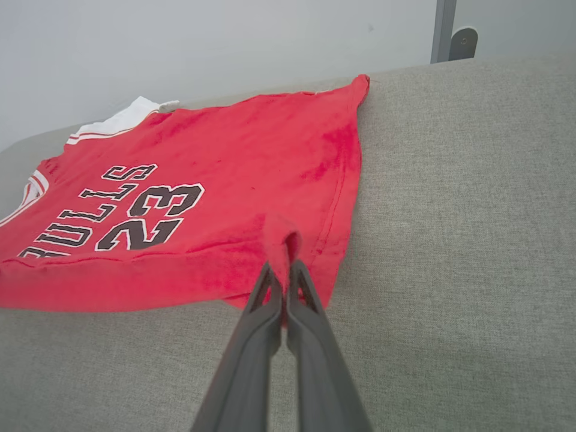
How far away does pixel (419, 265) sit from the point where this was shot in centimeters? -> 19.9 cm
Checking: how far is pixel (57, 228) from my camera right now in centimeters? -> 28.7 cm
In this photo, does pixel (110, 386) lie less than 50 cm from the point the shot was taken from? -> yep
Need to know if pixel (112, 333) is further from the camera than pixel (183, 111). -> nope
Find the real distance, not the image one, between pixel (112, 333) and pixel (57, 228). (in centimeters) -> 13.1 cm
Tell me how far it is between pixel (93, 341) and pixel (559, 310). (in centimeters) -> 32.8 cm
